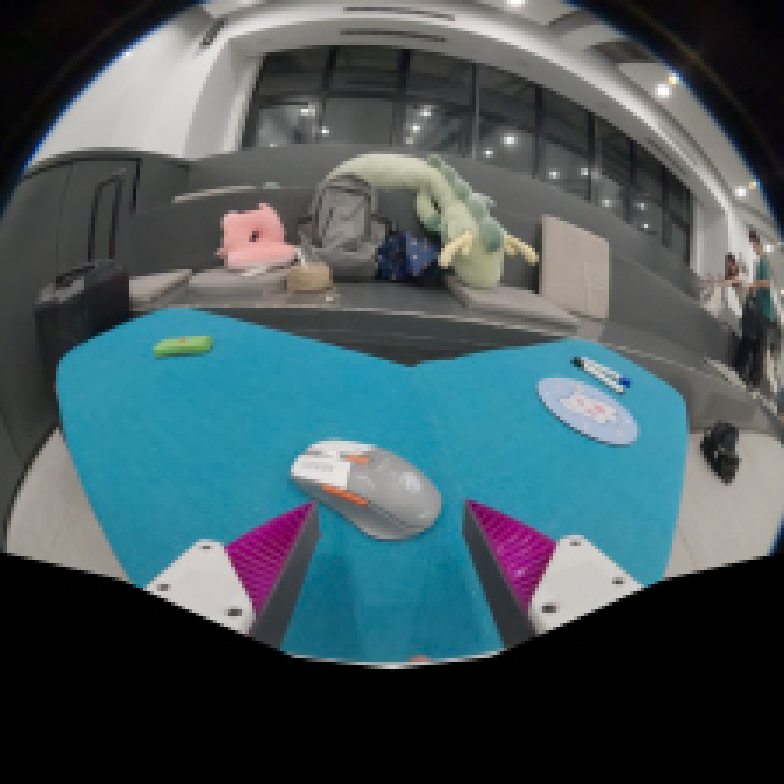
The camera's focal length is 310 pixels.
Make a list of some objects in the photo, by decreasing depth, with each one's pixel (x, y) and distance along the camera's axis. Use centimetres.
beige cushion: [575, 260], 120.8 cm
dark blue bag: [400, 257], 110.9 cm
pink neck pillow: [250, 236], 102.4 cm
gray backpack: [341, 229], 101.8 cm
beige cushion: [523, 302], 101.7 cm
green dragon plush toy: [474, 243], 94.7 cm
tan pouch: [302, 278], 88.8 cm
beige cushion: [159, 285], 83.0 cm
beige cushion: [215, 285], 81.5 cm
green object: [194, 344], 43.5 cm
round blue coaster: [589, 411], 41.3 cm
gray computer mouse: [372, 488], 21.6 cm

